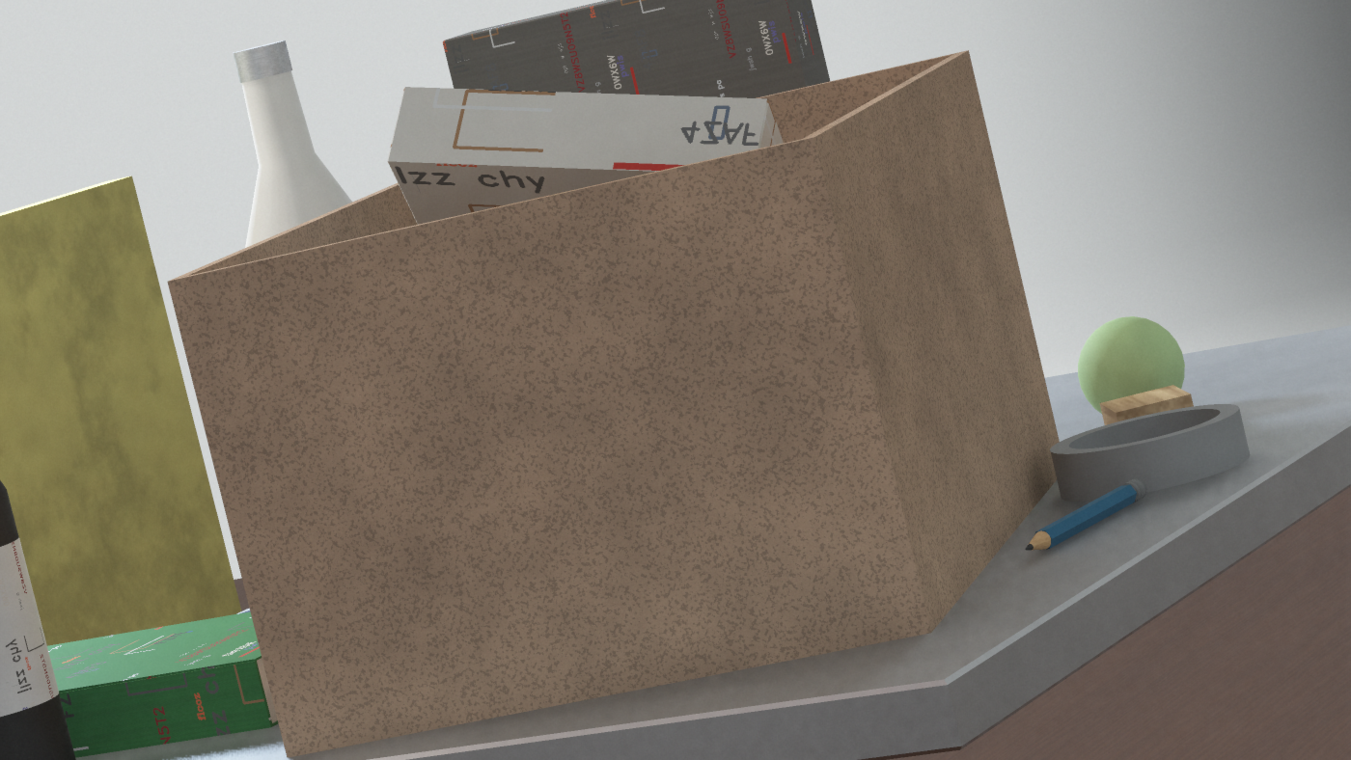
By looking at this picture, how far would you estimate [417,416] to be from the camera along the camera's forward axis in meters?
2.11

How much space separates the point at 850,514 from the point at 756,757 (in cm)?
12.8

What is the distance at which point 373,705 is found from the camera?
2.13 meters

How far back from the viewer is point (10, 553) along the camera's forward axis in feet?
7.24

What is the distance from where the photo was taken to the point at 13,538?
87.13 inches

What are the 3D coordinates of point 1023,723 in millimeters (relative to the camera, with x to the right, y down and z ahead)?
(375, 371, 5176)

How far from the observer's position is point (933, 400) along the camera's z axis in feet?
7.13

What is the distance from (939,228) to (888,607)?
0.26 metres

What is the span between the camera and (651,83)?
8.463ft

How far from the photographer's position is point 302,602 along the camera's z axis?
213.3 cm

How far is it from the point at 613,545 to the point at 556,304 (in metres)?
0.11

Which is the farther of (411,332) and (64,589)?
(64,589)

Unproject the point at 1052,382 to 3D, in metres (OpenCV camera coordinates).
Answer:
(0.221, 0.001, 2.812)

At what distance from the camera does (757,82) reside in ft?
8.41

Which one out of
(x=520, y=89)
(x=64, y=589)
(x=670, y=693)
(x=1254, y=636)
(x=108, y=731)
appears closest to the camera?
(x=670, y=693)

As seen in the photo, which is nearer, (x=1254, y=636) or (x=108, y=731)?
(x=108, y=731)

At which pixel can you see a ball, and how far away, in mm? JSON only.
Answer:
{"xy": [1128, 360], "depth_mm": 2529}

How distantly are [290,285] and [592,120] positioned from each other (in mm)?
156
